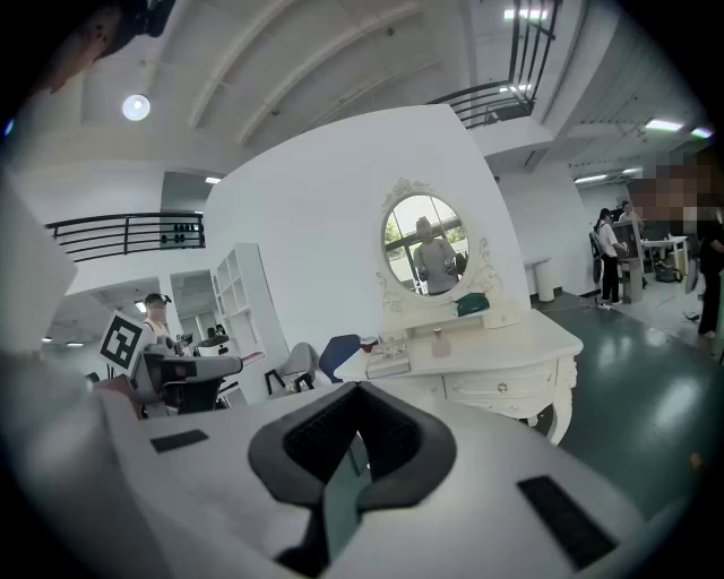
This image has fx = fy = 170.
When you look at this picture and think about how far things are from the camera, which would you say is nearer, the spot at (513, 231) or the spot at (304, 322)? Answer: spot at (513, 231)
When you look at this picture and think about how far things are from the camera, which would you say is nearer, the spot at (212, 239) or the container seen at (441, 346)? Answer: container seen at (441, 346)
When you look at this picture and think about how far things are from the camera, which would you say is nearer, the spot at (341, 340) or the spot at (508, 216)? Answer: spot at (508, 216)
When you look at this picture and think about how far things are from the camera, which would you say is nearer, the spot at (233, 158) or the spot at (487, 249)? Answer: spot at (487, 249)
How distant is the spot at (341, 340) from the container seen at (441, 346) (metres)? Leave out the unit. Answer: 0.812
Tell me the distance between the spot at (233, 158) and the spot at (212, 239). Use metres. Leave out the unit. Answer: 1.363
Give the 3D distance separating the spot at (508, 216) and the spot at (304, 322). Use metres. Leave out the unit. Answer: 1.602
